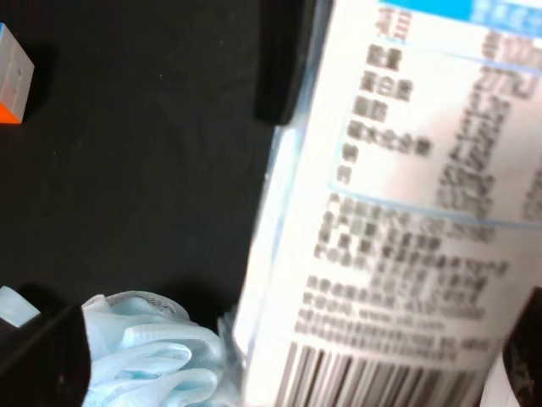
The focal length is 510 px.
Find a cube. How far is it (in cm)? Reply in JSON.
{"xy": [13, 86], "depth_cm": 40.0}
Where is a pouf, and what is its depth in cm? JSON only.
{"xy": [152, 355], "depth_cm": 26.9}
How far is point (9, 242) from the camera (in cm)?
38.2
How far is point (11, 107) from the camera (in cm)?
40.1
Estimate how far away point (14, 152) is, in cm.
40.8
